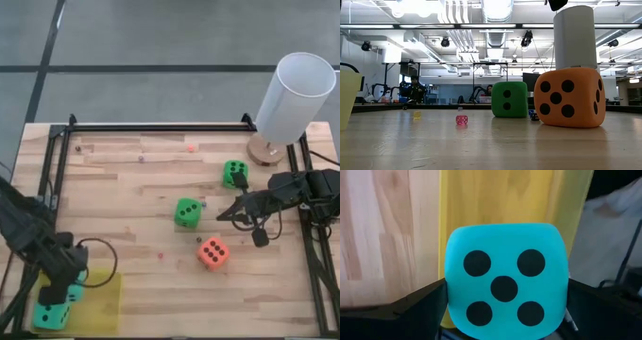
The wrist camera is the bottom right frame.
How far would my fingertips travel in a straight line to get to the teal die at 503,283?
1.7 cm
